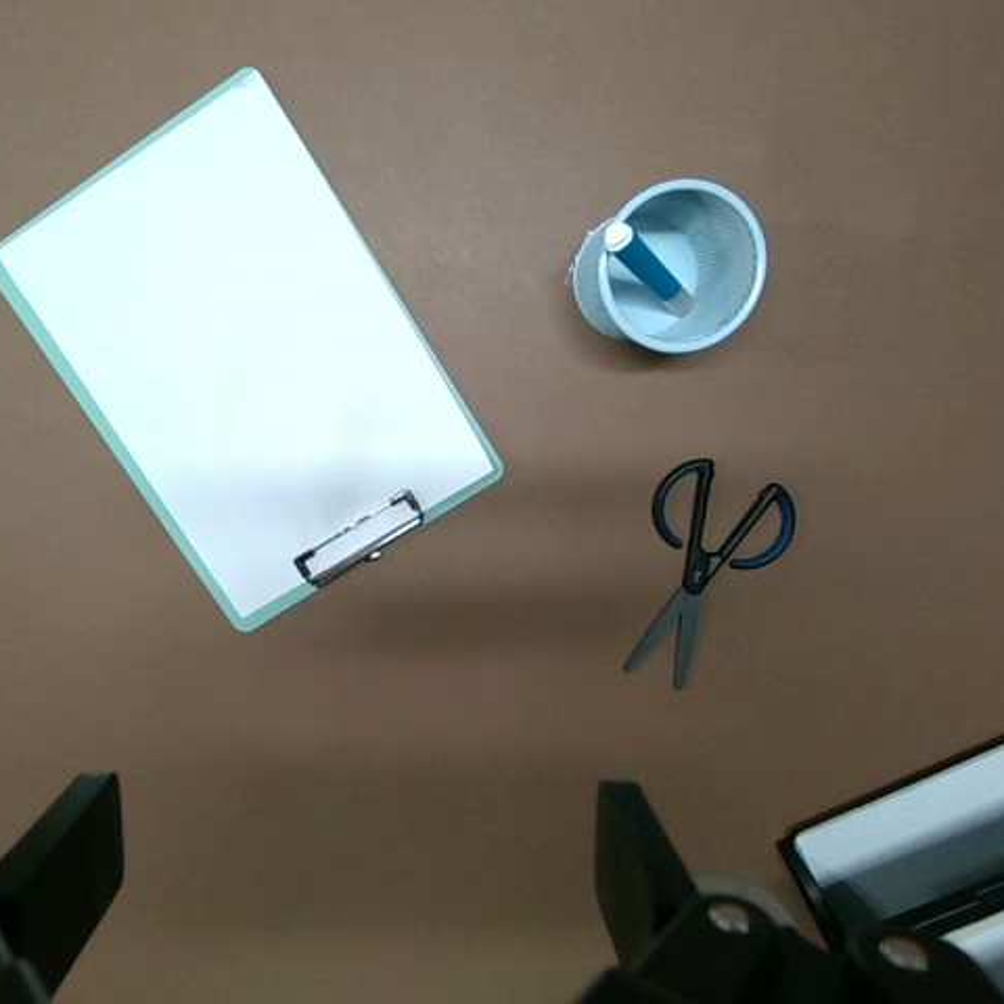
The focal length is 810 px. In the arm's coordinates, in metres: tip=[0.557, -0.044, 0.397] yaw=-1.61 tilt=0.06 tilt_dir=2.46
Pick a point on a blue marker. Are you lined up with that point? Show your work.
Blue marker: at (626, 245)
Spot straight below the gripper: (417, 500)
Offset right in the image ≈ 0.112 m
Offset up in the image ≈ 0.150 m
Image right, in the arm's axes = (cos(yaw), sin(yaw)) = (cos(-1.61), sin(-1.61)) = (-0.039, -0.999)
Image up, in the arm's axes = (-sin(yaw), cos(yaw)) = (0.999, -0.039)
Move = offset right × image right + offset up × image up = 0.112 × (-0.039, -0.999) + 0.150 × (0.999, -0.039) = (0.145, -0.118) m
Target = tip + move = (0.557, -0.044) + (0.145, -0.118) = (0.702, -0.162) m
Distance to move = √(0.145² + (-0.118)²) = 0.187 m
Lined up (within 0.02 m)? 0.187 ≥ 0.02, so no
